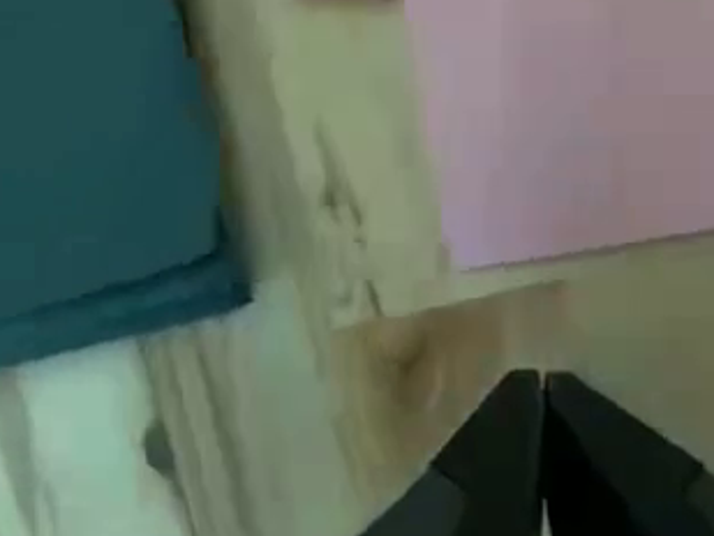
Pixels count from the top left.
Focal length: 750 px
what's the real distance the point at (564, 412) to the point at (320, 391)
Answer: about 2.0 inches
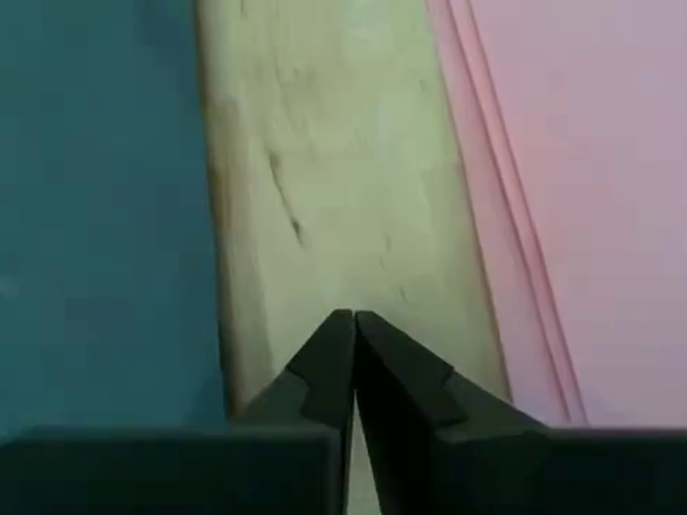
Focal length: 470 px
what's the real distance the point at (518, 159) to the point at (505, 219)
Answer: about 0.6 inches
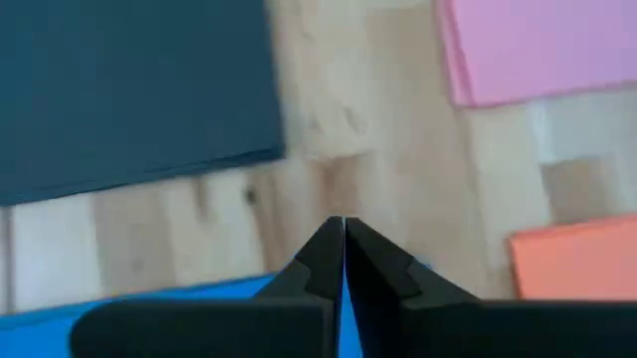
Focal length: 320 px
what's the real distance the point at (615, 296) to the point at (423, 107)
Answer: about 6.3 inches
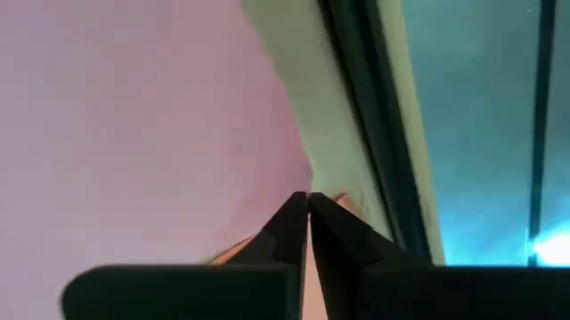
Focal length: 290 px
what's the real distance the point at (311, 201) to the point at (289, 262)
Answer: about 1.5 inches
